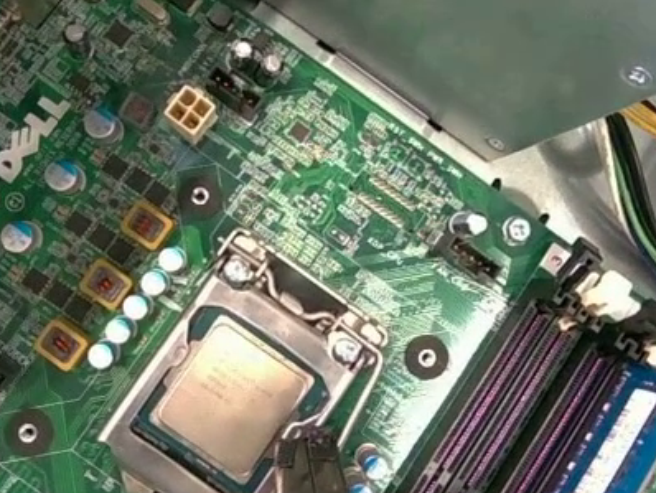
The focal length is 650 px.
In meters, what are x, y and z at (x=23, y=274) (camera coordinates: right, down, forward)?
(-0.080, 0.007, 0.165)

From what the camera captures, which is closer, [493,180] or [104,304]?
[104,304]

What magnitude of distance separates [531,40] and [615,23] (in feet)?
0.066

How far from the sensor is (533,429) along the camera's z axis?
7.12 inches

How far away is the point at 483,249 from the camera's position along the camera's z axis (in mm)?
186

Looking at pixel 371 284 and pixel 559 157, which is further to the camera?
pixel 559 157

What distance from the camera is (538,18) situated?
0.124 metres

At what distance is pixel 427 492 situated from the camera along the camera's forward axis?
175 mm

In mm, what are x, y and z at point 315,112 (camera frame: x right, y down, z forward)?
(-4, -37, 181)

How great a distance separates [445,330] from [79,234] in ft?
0.335

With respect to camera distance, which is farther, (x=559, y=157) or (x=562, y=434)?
(x=559, y=157)

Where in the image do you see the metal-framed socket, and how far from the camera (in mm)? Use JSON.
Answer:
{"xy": [238, 385], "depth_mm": 167}

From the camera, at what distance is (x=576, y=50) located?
0.127 meters

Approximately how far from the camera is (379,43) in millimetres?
171

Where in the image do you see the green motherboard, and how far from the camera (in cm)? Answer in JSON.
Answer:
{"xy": [285, 188], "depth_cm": 17.8}

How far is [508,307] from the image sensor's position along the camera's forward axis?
0.614ft

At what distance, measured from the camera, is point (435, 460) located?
0.176 m

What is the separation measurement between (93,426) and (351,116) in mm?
108

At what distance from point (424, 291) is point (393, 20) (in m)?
0.073
